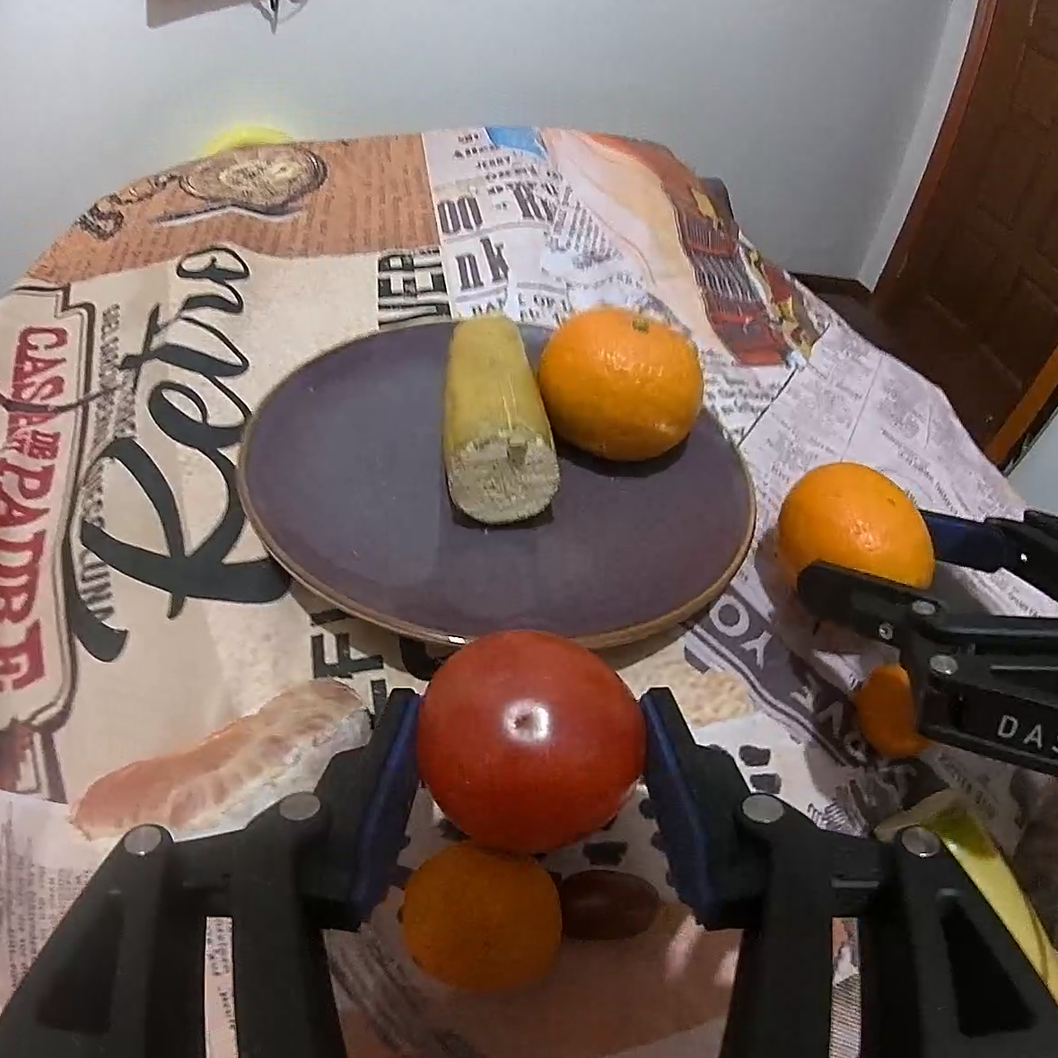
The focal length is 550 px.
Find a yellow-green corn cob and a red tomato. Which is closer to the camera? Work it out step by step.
Yellow-green corn cob: pixel (499, 424), depth ≈ 17.3 cm
Red tomato: pixel (530, 742), depth ≈ 9.5 cm
Comparison: 9.5 < 17.3
Closer: red tomato
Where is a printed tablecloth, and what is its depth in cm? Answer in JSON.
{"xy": [83, 612], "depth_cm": 15.0}
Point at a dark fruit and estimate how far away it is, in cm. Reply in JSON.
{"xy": [609, 905], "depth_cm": 11.4}
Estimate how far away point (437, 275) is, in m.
0.309
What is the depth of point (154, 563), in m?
0.165
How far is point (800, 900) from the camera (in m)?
0.054
